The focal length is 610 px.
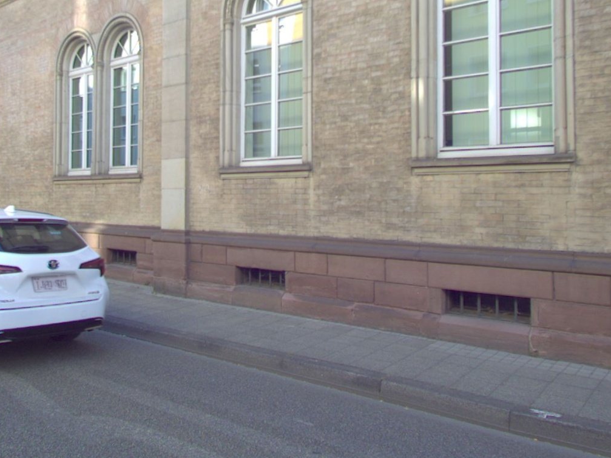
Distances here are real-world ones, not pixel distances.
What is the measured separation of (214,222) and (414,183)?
9.86 feet

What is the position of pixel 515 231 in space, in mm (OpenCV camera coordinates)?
(1957, 6, 6110)

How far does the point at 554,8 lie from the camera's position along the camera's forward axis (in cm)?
608

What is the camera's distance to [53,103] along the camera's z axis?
11.3 meters

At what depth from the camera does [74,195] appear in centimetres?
1103

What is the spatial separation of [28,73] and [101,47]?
261 centimetres

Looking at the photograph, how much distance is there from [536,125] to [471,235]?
1373 millimetres

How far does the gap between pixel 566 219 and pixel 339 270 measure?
2.39m

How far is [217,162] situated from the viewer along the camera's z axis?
27.3 feet

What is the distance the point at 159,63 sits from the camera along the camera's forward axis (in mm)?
9448

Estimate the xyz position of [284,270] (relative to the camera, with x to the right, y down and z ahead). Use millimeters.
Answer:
(-278, 501, 7663)

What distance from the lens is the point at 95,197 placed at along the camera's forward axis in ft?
34.7

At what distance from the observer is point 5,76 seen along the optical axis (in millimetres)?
12543

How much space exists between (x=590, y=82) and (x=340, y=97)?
2.56m

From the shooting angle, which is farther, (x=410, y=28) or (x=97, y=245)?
(x=410, y=28)

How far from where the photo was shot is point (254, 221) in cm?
797

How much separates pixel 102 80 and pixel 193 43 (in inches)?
112

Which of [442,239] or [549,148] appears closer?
[549,148]

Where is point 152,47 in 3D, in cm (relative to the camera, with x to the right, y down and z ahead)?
(-251, -291, 955)

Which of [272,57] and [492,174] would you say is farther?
[272,57]

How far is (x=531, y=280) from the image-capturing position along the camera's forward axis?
595cm

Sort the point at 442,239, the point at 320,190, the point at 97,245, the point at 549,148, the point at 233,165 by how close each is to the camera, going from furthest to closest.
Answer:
the point at 233,165, the point at 320,190, the point at 442,239, the point at 549,148, the point at 97,245

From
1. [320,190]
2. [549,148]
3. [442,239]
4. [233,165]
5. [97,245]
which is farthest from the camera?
[233,165]
